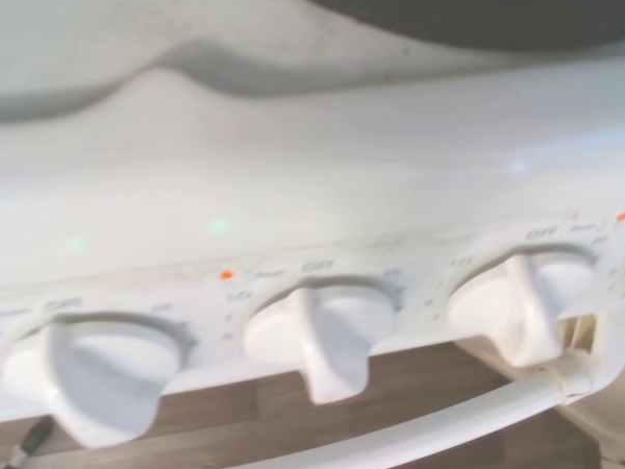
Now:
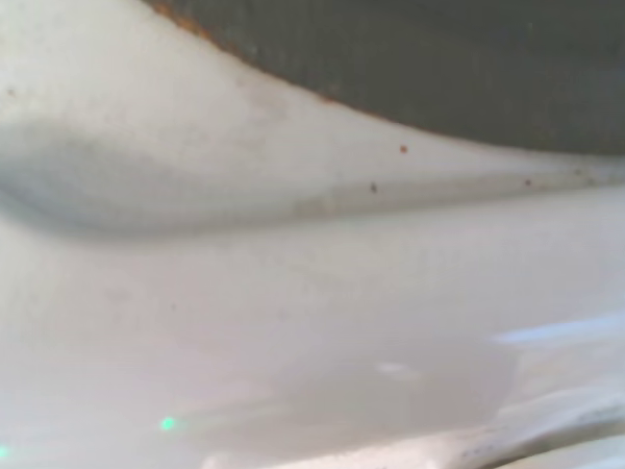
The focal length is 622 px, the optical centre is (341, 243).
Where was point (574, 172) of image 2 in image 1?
[514, 62]
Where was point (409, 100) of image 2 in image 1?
[409, 20]
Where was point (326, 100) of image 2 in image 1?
[359, 22]
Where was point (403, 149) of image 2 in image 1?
[406, 50]
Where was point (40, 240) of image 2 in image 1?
[212, 95]
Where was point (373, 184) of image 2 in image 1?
[388, 72]
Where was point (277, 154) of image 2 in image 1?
[331, 55]
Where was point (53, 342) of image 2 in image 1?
[222, 146]
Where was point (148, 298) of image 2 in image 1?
[267, 125]
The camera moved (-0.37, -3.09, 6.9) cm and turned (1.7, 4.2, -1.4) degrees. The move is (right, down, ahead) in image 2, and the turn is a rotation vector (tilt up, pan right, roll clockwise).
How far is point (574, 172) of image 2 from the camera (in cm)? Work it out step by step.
Match in image 1: (514, 62)
Lens distortion: small
Corrected for the turn = (514, 62) rotated by (-1.7, -4.2, 1.4) degrees = (469, 88)
Shift in x = 469 - 574 = -105 px
Pixels from centre = 469 - 341 = 128 px
Depth = (focal length * move right - pixels from centre * move ahead) / shift = (622 * (-0.37) - 128 * 6.9) / (-105) = (-230.14 - 883.2) / (-105) = -1113.34 / (-105) = 10.6 cm
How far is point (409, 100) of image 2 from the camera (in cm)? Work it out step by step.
Match in image 1: (409, 20)
Lens distortion: small
Corrected for the turn = (409, 20) rotated by (-1.7, -4.2, 1.4) degrees = (368, 43)
Shift in y = 43 - 100 = -57 px
Pixels from centre = 43 - 243 = -200 px
Depth = (focal length * move down - pixels from centre * move ahead) / shift = (622 * (-3.09) - (-200) * 6.9) / (-57) = (-1921.98 - (-1380)) / (-57) = -541.98 / (-57) = 9.5 cm
